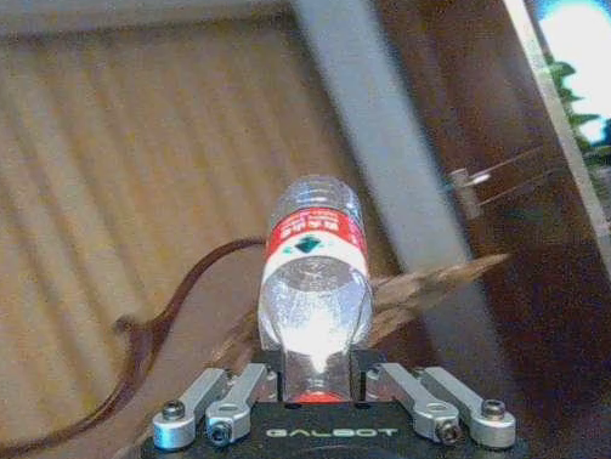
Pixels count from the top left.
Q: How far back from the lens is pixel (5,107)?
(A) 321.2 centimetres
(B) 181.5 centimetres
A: (B)
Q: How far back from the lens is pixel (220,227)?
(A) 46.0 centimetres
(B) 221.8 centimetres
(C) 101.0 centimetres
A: (B)
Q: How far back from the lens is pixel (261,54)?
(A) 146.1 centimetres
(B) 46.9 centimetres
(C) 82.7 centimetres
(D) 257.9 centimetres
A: (D)
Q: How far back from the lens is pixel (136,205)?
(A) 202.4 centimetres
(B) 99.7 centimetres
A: (A)
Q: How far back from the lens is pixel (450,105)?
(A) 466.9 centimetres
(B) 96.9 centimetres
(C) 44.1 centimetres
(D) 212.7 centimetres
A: (D)
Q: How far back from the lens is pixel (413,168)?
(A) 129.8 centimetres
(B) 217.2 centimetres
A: (B)
